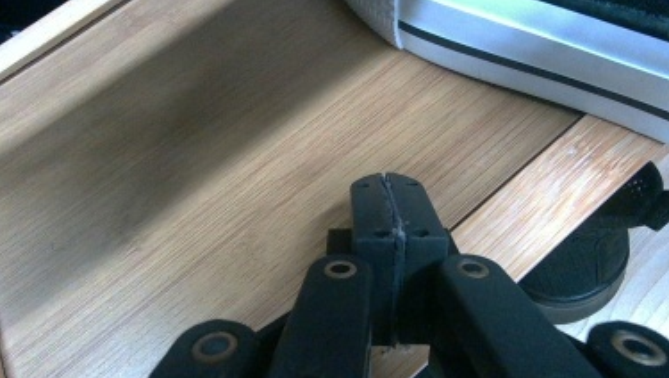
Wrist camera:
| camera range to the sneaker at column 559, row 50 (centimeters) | 10.3 |
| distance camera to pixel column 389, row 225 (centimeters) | 7.9 |
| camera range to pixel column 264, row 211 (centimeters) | 12.5 |
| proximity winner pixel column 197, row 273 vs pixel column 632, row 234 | pixel column 197, row 273 |
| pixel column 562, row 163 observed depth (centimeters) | 10.3 |
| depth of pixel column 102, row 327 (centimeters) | 12.0 |
